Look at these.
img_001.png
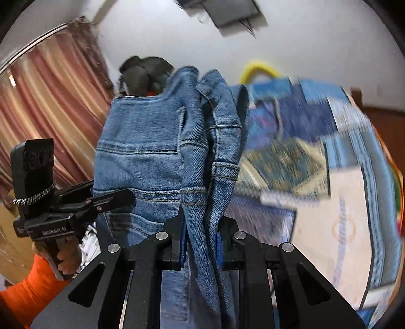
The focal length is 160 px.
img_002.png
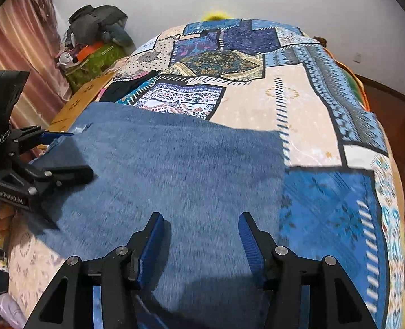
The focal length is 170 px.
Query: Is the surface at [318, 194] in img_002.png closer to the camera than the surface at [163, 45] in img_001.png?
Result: Yes.
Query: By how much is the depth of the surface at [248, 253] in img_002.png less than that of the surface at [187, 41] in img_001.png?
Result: 104.3 cm.
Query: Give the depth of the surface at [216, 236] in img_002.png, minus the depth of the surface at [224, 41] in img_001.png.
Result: -90.2 cm.
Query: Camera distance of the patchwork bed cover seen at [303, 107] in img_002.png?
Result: 19.6 cm.
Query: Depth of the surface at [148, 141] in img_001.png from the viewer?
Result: 14.8 cm.
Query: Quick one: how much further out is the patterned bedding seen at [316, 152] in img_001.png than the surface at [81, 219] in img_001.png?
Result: 21.2 cm.
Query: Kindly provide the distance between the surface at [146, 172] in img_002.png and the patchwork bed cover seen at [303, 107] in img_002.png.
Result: 20.8 cm.
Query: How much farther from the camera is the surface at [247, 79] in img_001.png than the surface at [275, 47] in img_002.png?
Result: 81.8 cm.
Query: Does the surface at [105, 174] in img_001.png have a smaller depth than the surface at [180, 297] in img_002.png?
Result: No.
